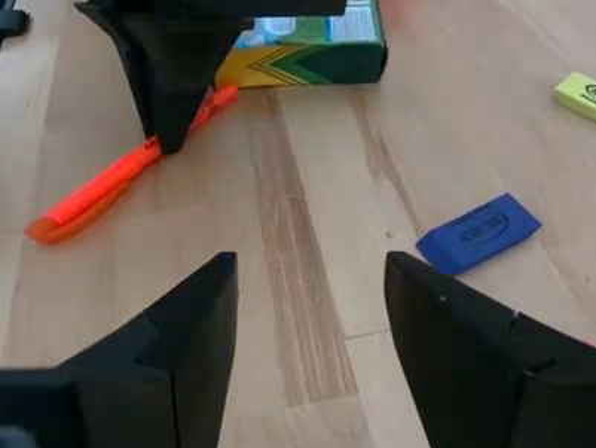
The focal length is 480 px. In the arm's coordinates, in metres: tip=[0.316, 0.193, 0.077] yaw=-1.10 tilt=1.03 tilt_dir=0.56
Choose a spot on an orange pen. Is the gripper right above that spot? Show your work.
Orange pen: at (116, 177)
Where the gripper would land: (324, 383)
Gap right in the image ≈ -0.096 m
Gap up in the image ≈ 0.100 m
Image right, in the arm's axes = (cos(yaw), sin(yaw)) = (cos(-1.10), sin(-1.10)) = (0.454, -0.891)
Image up, in the arm's axes = (-sin(yaw), cos(yaw)) = (0.891, 0.454)
Move = gap right × image right + gap up × image up = -0.096 × (0.454, -0.891) + 0.100 × (0.891, 0.454) = (0.046, 0.131) m
New position = tip + move = (0.316, 0.193) + (0.046, 0.131) = (0.362, 0.324) m
Length of the move = √(0.046² + 0.131²) = 0.139 m
Lined up (within 0.02 m)? 0.139 ≥ 0.02, so no
